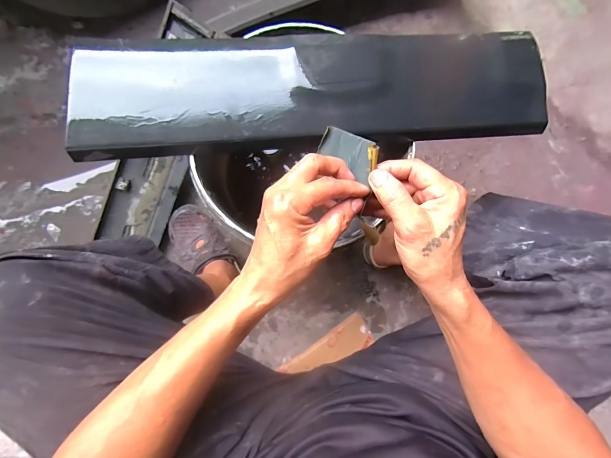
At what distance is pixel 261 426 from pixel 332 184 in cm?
30.6

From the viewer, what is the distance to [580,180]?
88.9cm

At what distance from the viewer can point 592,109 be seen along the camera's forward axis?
2.985 ft

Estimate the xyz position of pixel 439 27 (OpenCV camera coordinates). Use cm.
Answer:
(38.2, -57.5, 84.1)

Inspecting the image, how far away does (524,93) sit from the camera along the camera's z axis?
0.397 m

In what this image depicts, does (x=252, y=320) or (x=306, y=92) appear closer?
(x=252, y=320)

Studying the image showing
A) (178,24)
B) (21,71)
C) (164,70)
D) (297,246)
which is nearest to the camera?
(297,246)

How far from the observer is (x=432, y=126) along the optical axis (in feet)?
1.286

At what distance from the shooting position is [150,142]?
0.340 m

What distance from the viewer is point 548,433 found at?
25.9 centimetres

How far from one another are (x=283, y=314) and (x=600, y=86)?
3.963 feet

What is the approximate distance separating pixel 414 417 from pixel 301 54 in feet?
1.472

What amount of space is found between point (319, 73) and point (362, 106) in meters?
0.069

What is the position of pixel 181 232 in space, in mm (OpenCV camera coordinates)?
(-283, 7, 672)

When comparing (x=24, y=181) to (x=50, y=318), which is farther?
(x=24, y=181)

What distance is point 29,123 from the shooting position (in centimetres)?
72.7

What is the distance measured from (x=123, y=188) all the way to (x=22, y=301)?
45.1cm

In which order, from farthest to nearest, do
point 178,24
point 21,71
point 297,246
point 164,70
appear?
point 21,71 > point 178,24 > point 164,70 > point 297,246

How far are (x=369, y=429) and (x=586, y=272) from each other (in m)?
0.311

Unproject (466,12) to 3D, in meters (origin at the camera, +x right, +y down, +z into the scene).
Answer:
(0.462, -0.621, 0.842)

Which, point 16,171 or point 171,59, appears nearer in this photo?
point 171,59

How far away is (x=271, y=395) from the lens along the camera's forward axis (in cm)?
37.4

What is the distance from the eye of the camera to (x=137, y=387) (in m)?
0.244
